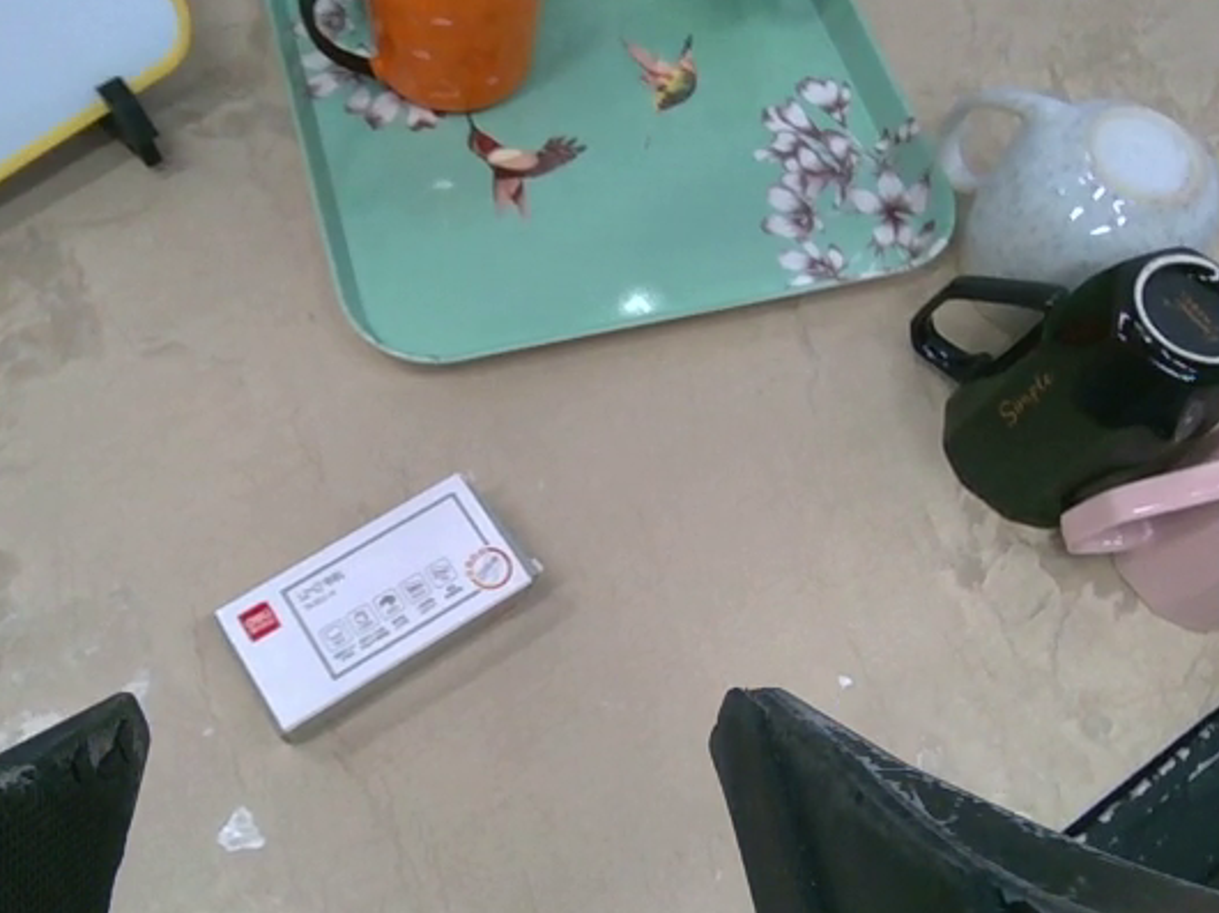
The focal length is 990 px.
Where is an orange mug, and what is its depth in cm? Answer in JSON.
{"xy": [486, 42], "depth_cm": 46.6}
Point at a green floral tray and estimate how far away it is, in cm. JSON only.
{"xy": [723, 189], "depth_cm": 49.7}
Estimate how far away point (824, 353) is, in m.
0.47
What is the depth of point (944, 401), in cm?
46.5
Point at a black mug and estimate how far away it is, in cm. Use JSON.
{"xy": [1075, 410], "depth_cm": 37.7}
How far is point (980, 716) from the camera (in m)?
0.41
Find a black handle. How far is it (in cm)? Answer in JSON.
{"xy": [974, 288], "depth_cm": 41.7}
